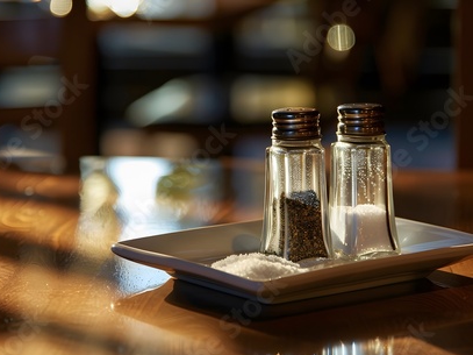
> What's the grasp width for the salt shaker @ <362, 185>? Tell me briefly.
Maybe 4.3 cm.
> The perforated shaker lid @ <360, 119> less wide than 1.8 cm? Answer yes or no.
No.
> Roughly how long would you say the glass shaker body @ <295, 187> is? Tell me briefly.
Estimated 10.5 cm.
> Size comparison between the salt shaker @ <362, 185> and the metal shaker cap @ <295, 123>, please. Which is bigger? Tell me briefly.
The salt shaker, by longest dimension.
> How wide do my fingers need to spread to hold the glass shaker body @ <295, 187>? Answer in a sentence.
It measures about 4.2 cm.
